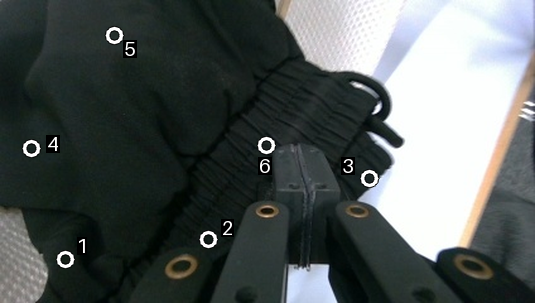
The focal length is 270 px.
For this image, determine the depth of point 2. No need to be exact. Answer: 124 millimeters
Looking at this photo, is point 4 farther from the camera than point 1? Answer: yes
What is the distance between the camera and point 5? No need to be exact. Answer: 125 millimeters
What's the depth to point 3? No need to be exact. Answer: 131 millimeters
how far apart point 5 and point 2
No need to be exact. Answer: 103 millimeters
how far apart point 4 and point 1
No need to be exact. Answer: 64 millimeters
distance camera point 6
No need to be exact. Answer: 138 millimeters
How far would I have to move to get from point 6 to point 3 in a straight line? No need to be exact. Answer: 53 millimeters
